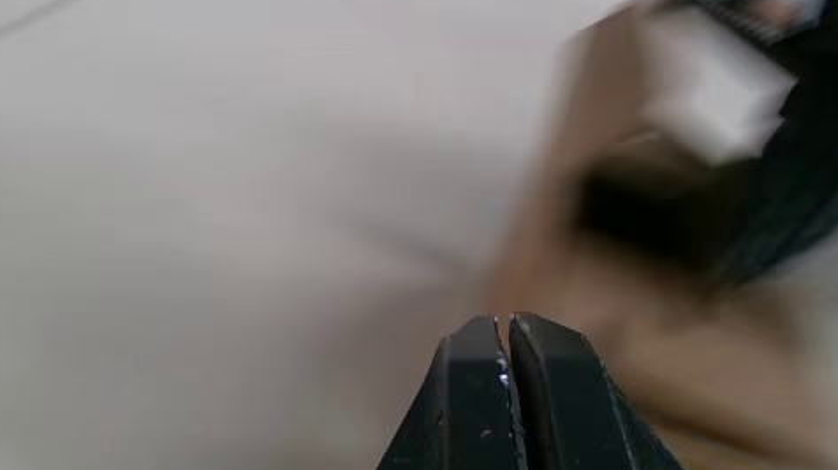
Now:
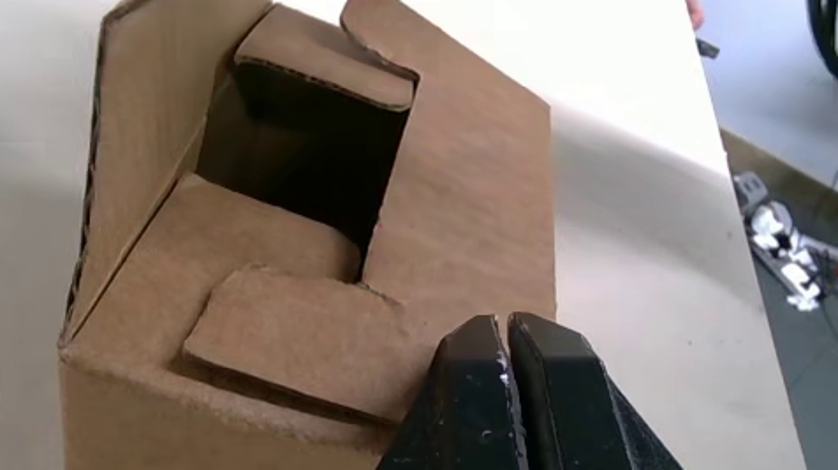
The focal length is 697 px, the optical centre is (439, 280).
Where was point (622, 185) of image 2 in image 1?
hidden
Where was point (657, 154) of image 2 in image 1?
hidden
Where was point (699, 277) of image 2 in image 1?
out of view
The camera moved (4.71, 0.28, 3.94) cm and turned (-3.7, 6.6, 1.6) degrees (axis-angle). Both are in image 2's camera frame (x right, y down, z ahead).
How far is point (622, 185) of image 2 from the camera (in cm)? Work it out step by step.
In image 1: hidden, so can't triangulate
Estimated depth ≈ 27.4 cm
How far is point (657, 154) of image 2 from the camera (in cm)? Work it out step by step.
In image 1: hidden, so can't triangulate
Estimated depth ≈ 30.7 cm
